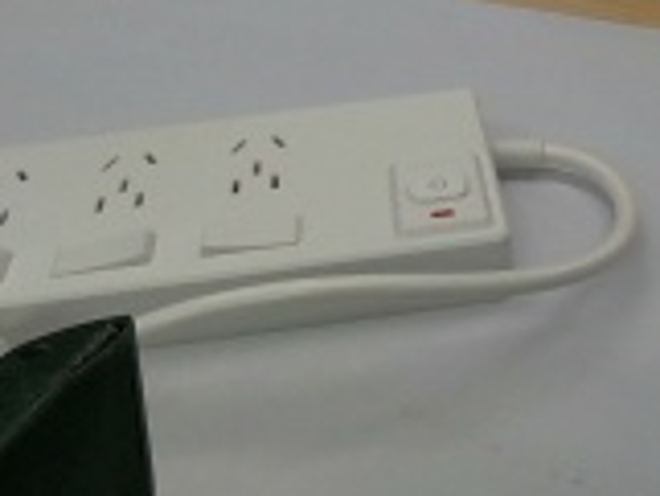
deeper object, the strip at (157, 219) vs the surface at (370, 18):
surface at (370, 18)
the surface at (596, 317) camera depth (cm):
25.5
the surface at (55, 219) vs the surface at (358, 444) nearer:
surface at (358, 444)
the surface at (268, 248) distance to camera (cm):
26.8
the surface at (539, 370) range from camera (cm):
24.4
